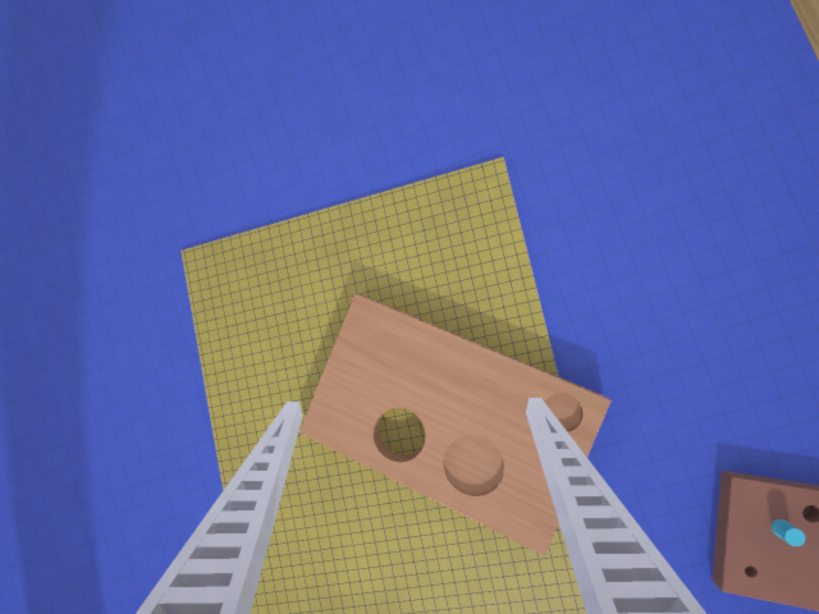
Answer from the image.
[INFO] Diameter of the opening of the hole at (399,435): 3.8 cm
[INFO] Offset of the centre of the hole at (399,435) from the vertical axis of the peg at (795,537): 24.6 cm
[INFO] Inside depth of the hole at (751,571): 0.6 cm
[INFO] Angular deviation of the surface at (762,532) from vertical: 90 degrees
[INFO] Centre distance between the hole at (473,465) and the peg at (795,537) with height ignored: 19.1 cm
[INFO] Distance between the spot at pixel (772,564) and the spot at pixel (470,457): 19.4 cm
